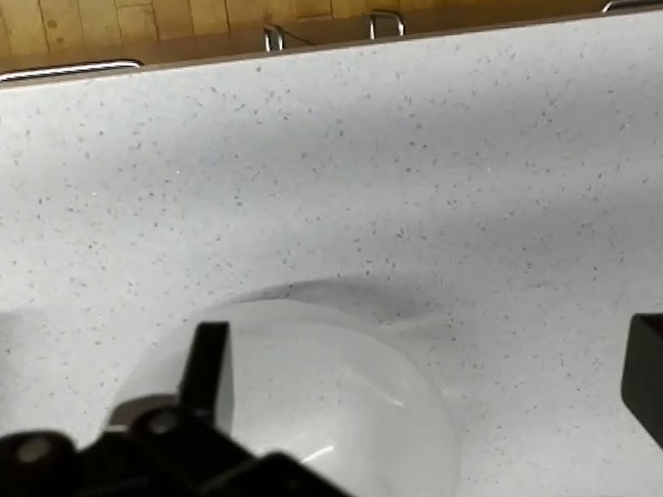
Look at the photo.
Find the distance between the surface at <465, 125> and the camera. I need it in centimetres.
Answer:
43.6
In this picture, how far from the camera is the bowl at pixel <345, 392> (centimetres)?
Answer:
44.6
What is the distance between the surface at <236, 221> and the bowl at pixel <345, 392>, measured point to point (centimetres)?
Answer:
12.3
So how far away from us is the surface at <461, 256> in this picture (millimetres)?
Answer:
462
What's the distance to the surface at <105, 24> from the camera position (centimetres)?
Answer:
122.3
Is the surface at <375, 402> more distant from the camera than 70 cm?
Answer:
no
